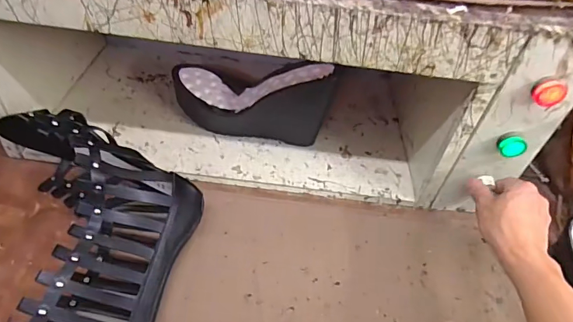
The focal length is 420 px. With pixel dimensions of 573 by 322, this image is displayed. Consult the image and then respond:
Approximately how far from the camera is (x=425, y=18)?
15.54 inches

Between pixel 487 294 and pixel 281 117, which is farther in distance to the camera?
pixel 281 117

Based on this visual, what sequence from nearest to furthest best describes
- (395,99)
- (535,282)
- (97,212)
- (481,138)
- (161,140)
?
(535,282), (97,212), (481,138), (161,140), (395,99)

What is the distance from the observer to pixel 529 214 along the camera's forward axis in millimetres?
452

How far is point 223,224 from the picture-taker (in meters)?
0.536

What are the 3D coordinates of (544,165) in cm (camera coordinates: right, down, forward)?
(39.2, 0.7, 65.6)

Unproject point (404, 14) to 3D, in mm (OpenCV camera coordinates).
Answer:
(109, -137, 393)

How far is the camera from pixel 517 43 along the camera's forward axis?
0.405 meters

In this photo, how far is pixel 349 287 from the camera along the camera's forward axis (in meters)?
0.497

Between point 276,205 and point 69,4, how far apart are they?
335 mm

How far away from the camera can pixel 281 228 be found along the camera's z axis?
540 mm

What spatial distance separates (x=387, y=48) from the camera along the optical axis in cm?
41.7

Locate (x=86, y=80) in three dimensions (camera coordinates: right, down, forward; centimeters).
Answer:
(-33.5, -13.5, 68.4)

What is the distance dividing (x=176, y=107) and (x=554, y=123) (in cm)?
50.9

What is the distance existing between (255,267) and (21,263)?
0.270 m

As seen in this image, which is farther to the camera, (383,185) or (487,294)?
(383,185)

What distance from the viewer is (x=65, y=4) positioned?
39.8 centimetres

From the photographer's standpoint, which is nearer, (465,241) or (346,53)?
(346,53)

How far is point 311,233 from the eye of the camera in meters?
0.540

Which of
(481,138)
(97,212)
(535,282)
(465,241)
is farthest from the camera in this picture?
(465,241)

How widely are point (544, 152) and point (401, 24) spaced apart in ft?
1.328

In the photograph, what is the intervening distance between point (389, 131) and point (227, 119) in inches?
10.49

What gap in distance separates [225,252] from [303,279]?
0.099m
